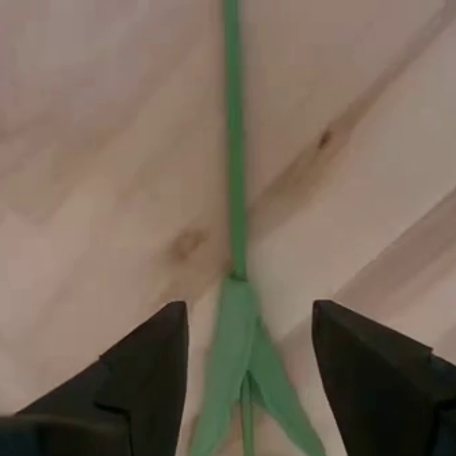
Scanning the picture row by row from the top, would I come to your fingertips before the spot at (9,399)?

yes

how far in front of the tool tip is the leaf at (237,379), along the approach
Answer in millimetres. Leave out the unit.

45

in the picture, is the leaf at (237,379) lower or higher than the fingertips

lower

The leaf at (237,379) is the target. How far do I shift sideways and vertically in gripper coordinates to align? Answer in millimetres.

2 to the right, 50 down

